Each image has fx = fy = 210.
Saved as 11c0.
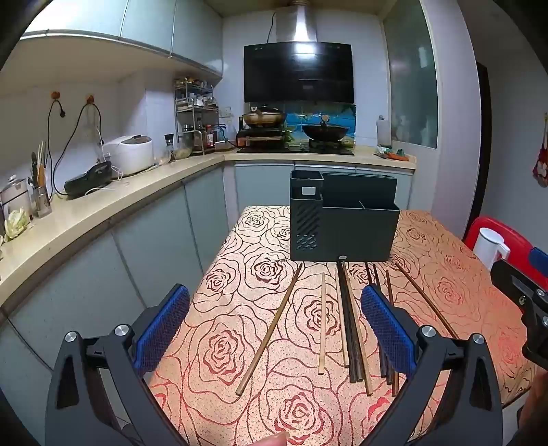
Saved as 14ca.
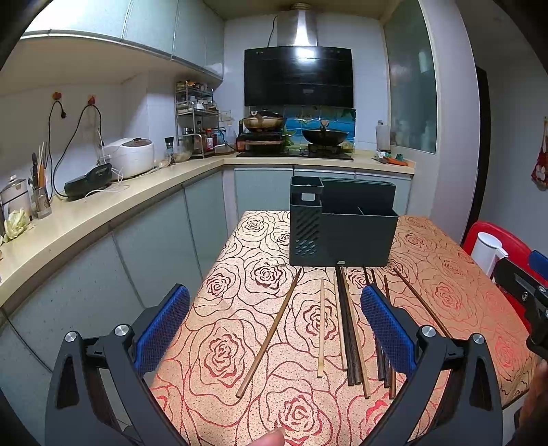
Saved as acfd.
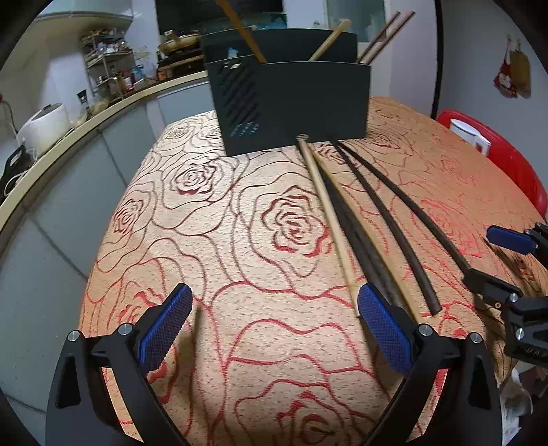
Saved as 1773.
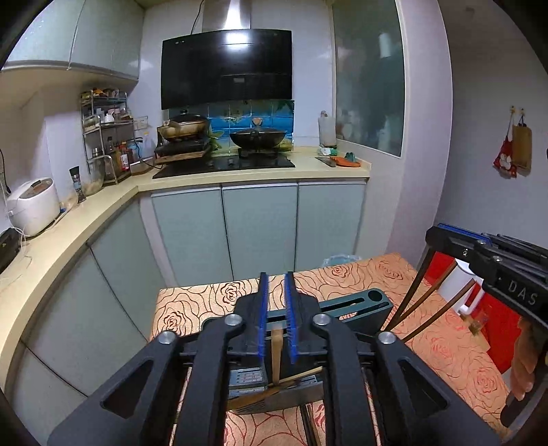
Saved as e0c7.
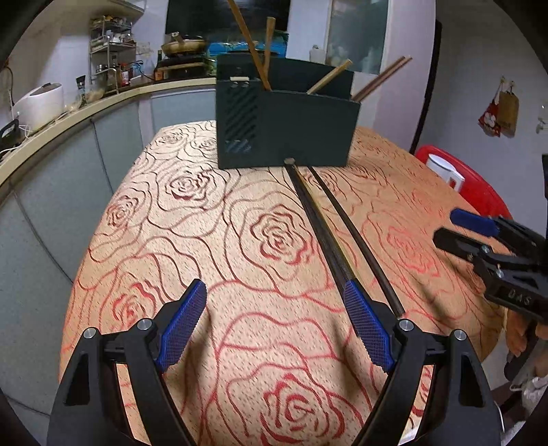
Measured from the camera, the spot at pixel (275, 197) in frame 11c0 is 129 centimeters away.
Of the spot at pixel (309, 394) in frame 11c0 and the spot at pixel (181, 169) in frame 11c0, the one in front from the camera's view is the spot at pixel (309, 394) in frame 11c0.
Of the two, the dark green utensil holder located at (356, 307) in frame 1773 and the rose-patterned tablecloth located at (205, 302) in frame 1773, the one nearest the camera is the dark green utensil holder.
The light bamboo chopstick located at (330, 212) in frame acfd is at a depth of 17 centimeters.
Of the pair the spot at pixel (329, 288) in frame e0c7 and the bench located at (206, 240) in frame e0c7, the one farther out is the bench located at (206, 240) in frame e0c7.
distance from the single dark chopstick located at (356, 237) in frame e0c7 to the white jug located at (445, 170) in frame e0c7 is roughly 70 centimeters
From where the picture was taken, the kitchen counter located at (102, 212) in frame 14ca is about 44 centimeters away.
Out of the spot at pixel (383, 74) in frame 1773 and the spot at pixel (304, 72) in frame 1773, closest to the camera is the spot at pixel (383, 74) in frame 1773.
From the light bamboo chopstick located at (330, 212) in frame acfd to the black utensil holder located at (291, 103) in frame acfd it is 15 centimeters.
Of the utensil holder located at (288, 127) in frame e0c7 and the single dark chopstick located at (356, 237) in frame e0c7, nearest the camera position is the single dark chopstick.
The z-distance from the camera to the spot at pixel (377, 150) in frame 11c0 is 146 centimeters.
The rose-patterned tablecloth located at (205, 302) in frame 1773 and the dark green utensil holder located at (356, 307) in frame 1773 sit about 32 centimeters from each other.
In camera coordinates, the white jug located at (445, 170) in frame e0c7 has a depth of 57 centimeters.
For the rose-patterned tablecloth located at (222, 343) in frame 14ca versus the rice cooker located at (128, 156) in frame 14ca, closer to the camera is the rose-patterned tablecloth.
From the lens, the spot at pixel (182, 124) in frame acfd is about 42 centimeters away.
